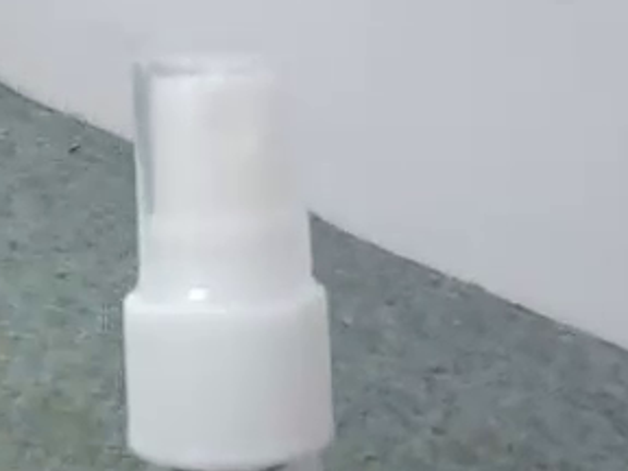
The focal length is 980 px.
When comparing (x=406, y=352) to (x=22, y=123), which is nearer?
(x=406, y=352)

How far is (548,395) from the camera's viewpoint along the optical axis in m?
0.433

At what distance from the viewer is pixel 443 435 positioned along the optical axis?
407 millimetres

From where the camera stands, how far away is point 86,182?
54.9 centimetres

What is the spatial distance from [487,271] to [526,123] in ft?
0.264

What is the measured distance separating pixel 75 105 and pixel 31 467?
298mm

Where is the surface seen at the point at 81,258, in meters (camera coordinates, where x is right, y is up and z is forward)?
(-0.116, -0.011, 0.491)

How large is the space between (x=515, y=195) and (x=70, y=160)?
256 millimetres

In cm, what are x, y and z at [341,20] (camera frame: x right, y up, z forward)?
(1.3, 10.2, 48.5)

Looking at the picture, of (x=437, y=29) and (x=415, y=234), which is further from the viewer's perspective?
(x=415, y=234)

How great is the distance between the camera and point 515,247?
0.480 meters

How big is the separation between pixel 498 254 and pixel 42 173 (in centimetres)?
25.6

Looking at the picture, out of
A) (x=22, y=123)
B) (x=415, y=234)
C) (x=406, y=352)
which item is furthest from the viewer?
(x=22, y=123)

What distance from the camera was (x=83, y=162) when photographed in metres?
0.567

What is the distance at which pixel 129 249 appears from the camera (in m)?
0.499

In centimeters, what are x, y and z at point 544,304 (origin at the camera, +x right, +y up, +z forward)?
(11.2, -3.4, 48.3)

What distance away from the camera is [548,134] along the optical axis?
448 mm

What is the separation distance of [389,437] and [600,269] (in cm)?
13.4

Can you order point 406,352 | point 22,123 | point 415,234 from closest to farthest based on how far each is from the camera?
point 406,352, point 415,234, point 22,123

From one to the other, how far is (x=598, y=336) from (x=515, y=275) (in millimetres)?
49

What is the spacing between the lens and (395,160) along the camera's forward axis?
19.60 inches

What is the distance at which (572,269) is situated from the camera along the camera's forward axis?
468 mm

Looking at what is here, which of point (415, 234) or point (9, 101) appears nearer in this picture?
point (415, 234)
